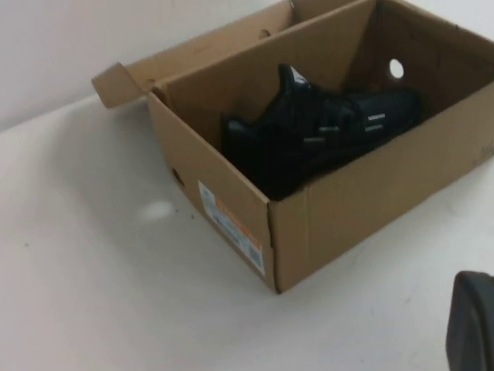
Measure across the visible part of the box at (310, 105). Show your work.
Physical size ≈ 33.3 cm
Endpoints: (182, 189), (443, 20)
Size in pixels = √((443 - 182)² + (189 - 20)²) = 311 px
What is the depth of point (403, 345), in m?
0.460
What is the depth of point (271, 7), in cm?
77.0
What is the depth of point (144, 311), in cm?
50.4
